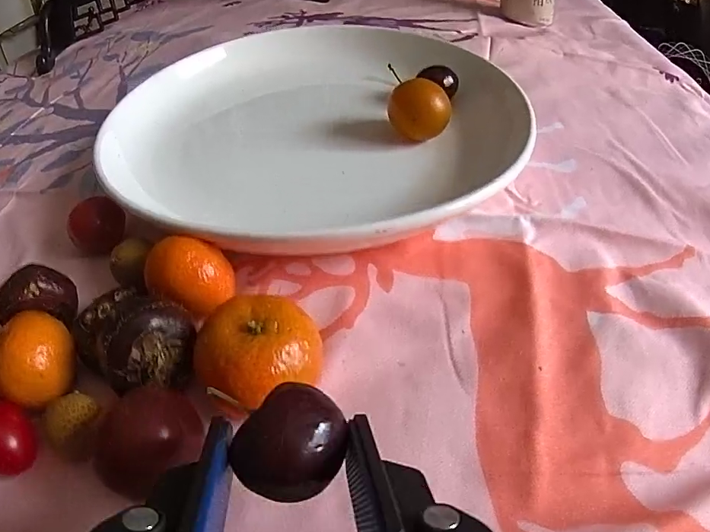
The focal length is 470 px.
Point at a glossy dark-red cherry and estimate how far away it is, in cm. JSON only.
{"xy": [290, 444], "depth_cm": 10.7}
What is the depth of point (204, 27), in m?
0.451
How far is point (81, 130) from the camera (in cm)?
33.6
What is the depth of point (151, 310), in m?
0.159
